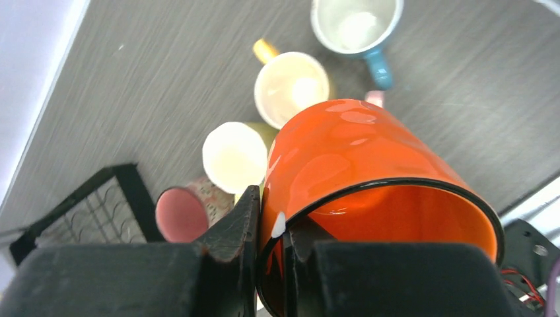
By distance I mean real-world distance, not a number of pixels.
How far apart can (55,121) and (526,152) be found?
81.6cm

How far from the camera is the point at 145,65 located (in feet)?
1.630

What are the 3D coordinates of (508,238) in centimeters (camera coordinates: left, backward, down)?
(-27.0, -32.8, 8.9)

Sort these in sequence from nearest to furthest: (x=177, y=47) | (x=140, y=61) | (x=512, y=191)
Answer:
1. (x=512, y=191)
2. (x=177, y=47)
3. (x=140, y=61)

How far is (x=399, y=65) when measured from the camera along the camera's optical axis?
351 millimetres

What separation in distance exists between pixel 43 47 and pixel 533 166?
0.806m

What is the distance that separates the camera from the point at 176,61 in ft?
1.548

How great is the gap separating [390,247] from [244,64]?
428mm

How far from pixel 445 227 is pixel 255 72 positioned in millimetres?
352

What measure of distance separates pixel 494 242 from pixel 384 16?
308 mm

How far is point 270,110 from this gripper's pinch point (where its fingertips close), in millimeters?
185

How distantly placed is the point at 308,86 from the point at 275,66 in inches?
1.62

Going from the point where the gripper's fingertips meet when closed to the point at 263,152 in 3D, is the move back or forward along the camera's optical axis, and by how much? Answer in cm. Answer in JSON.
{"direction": "forward", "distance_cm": 16.6}

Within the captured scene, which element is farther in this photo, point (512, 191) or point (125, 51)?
point (125, 51)

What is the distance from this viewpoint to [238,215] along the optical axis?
0.104 m

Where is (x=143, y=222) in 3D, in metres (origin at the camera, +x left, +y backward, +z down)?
(0.220, -0.471, 0.100)

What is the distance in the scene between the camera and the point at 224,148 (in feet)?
1.126

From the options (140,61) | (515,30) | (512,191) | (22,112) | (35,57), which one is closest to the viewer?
(515,30)

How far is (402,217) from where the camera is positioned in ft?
0.508

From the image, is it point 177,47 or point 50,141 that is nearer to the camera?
point 177,47

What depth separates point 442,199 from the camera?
0.424 ft

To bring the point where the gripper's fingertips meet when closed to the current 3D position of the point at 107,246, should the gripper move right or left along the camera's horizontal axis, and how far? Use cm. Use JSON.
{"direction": "left", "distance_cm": 1.7}

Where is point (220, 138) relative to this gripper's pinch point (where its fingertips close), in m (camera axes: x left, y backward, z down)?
(0.063, -0.188, -0.046)

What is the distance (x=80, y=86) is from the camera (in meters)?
0.565

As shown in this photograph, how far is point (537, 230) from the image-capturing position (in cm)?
31.7

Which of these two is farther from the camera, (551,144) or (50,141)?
(50,141)

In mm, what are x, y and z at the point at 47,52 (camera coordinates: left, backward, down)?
(452, -557, -216)
